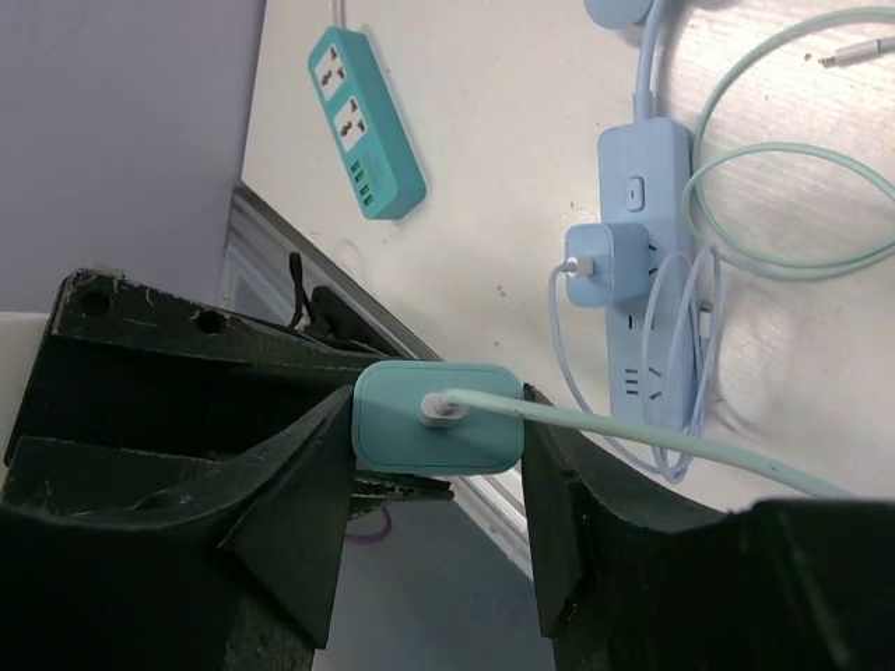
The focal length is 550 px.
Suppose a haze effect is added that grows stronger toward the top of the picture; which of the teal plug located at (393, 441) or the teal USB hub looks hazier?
The teal USB hub

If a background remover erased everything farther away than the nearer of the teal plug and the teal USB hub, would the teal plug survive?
Yes

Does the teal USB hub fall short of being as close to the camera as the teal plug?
Yes

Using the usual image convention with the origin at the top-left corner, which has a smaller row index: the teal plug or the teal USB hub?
The teal USB hub

